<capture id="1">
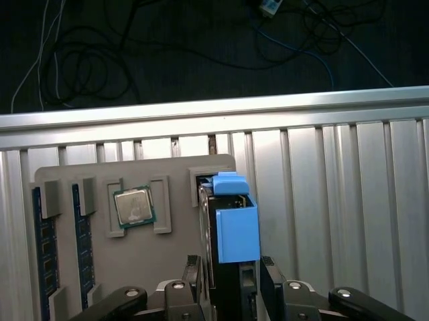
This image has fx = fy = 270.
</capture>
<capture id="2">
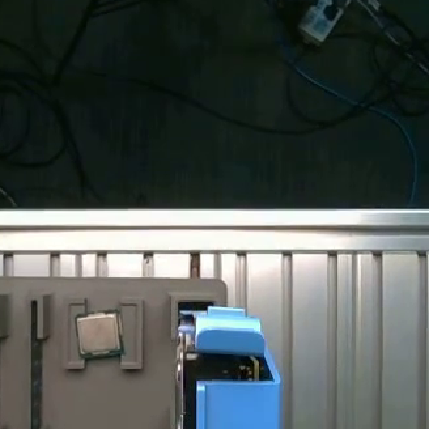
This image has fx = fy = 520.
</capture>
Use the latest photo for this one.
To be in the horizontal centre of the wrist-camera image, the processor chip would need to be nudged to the right.
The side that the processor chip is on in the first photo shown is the left.
